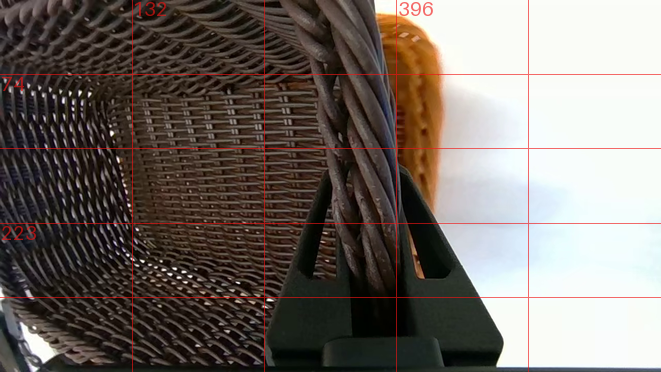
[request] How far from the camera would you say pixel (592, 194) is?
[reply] Roughly 25.9 cm.
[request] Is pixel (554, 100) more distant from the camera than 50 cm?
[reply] no
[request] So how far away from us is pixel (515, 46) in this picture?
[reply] Around 24.8 cm.
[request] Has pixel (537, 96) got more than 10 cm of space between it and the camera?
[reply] yes
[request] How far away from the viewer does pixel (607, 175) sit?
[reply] That's 25.2 cm.
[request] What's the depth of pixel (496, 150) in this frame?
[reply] I'd say 27.4 cm.
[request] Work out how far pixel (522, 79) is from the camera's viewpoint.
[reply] The depth is 25.2 cm.
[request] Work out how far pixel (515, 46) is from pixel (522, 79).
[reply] Just about 2.6 cm.
